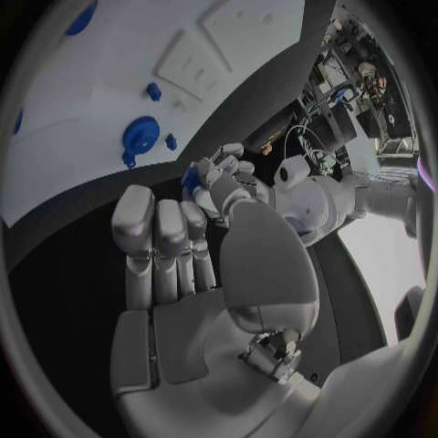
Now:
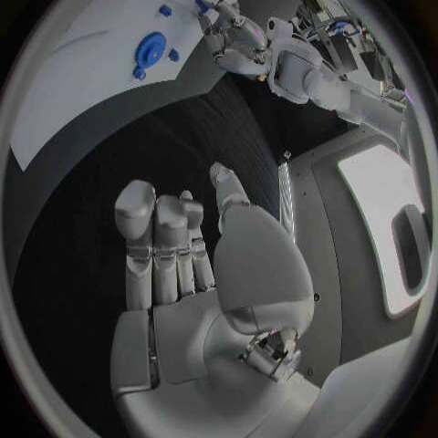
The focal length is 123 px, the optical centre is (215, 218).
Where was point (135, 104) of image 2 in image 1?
[129, 181]
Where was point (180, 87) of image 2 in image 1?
[179, 167]
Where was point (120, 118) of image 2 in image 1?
[113, 192]
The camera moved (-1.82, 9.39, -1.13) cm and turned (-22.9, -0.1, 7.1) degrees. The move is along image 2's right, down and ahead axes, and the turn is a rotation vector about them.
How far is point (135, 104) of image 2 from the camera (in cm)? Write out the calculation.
Match in image 1: (129, 181)
Lens distortion: too large to triangulate
Estimated depth: about 22.0 cm
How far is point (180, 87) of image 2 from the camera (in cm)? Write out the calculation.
Match in image 1: (179, 167)
Lens distortion: too large to triangulate
Estimated depth: about 32.7 cm
